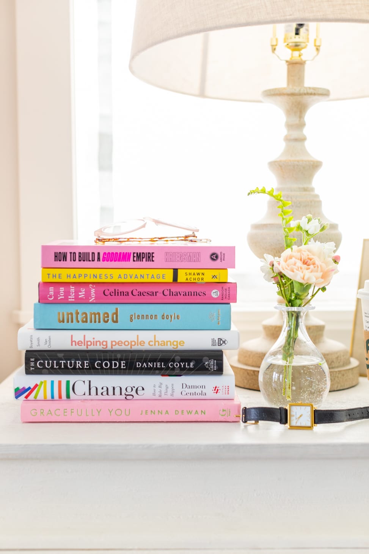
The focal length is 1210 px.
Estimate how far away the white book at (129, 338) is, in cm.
132.2
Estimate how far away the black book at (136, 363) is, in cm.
131.8
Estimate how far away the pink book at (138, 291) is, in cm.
133.2
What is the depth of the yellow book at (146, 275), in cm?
132.7
